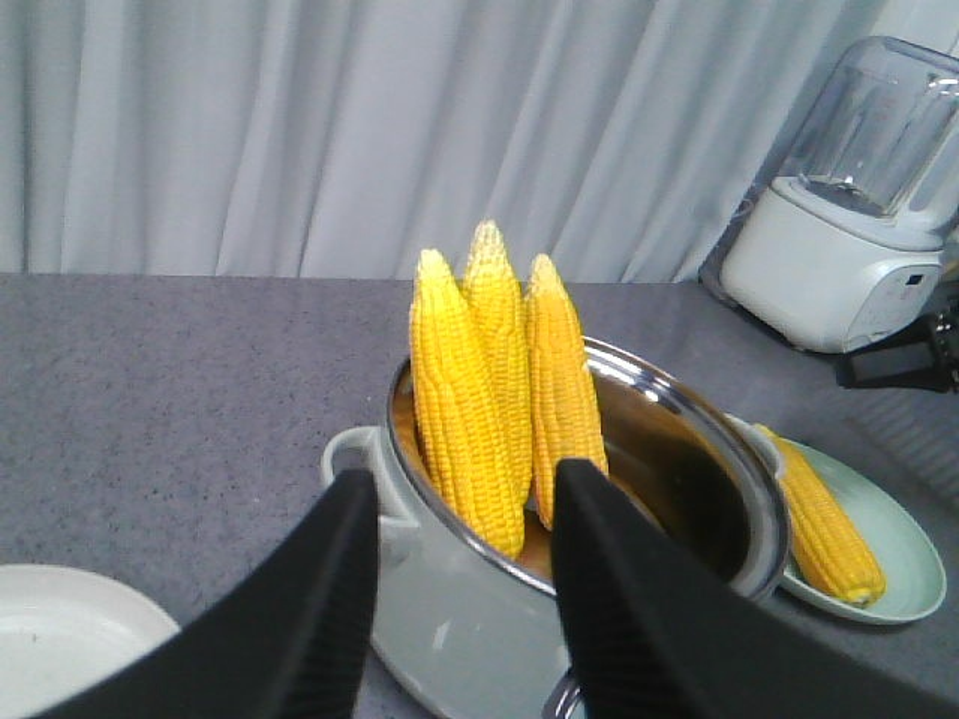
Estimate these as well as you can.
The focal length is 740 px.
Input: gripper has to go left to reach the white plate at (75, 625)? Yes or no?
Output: Yes.
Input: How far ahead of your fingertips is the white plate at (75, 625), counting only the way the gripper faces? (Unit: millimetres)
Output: 204mm.
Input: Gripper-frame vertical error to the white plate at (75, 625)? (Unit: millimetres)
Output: Down: 211mm.
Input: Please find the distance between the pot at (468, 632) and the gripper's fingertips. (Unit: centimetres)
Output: 26.2cm.
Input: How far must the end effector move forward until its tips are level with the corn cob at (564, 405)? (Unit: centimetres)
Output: 31.3cm.
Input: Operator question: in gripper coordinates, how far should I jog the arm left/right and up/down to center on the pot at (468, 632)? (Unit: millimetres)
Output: Right: 5mm, down: 194mm.
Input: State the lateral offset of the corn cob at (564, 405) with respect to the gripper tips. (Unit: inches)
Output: Right: 2.7in.
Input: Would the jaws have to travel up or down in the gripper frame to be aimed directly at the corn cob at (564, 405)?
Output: Down.
